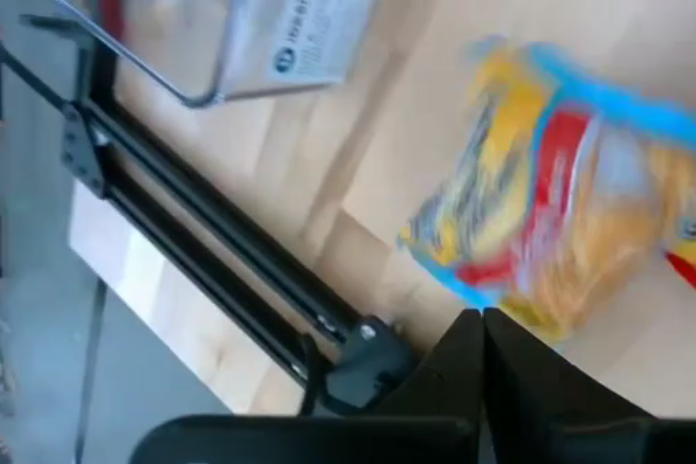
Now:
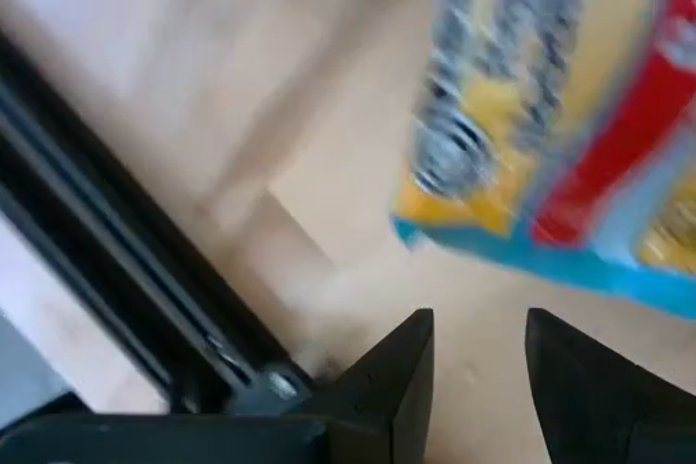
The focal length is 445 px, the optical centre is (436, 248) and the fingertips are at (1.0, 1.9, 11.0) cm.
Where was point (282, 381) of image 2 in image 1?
[367, 328]
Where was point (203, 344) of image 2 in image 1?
[315, 323]
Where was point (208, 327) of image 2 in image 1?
[318, 310]
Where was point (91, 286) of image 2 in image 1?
[237, 304]
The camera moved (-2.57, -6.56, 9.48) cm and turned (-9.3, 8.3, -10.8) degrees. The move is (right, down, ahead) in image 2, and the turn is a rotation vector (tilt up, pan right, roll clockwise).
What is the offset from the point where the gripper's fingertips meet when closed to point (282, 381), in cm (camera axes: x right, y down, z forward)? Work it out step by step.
Match in image 1: (367, 328)
Lens distortion: small
Without the rotation = (367, 328) rotated by (9.3, -8.3, 10.8) degrees = (293, 236)
Disparity in y = 236 - 381 = -145 px
Pixels from centre = 236 - 248 = -12 px
Depth = (focal length × move down - pixels from centre × move ahead) / disparity = (445 × (-6.56) - (-12) × 9.48) / (-145) = (-2919.2 - (-113.76)) / (-145) = -2805.44 / (-145) = 19.3 cm
Right of the camera = (x - centre x) × depth / focal length = (282 - 436) × 19.3 / 445 = -6.7 cm
Down from the camera = (y - centre y) × depth / focal length = (381 - 248) × 19.3 / 445 = 5.8 cm
From the fingertips = (right, down, depth) - fingertips = (-6.7, 5.8, 19.3) - (1.0, 1.9, 11.0) = (-7.7, 3.9, 8.3) cm
Is that point where the fingertips would close? no
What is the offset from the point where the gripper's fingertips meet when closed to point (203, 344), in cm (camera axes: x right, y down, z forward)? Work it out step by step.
Match in image 1: (315, 323)
Lens distortion: small
Without the rotation = (315, 323) rotated by (9.3, -8.3, 10.8) degrees = (239, 221)
Disparity in y = 221 - 344 = -123 px
Pixels from centre = 221 - 248 = -27 px
Depth = (focal length × move down - pixels from centre × move ahead) / disparity = (445 × (-6.56) - (-27) × 9.48) / (-123) = (-2919.2 - (-255.96)) / (-123) = -2663.24 / (-123) = 21.7 cm
Right of the camera = (x - centre x) × depth / focal length = (203 - 436) × 21.7 / 445 = -11.4 cm
Down from the camera = (y - centre y) × depth / focal length = (344 - 248) × 21.7 / 445 = 4.7 cm
From the fingertips = (right, down, depth) - fingertips = (-11.4, 4.7, 21.7) - (1.0, 1.9, 11.0) = (-12.4, 2.8, 10.7) cm
Is that point where the fingertips would close? no
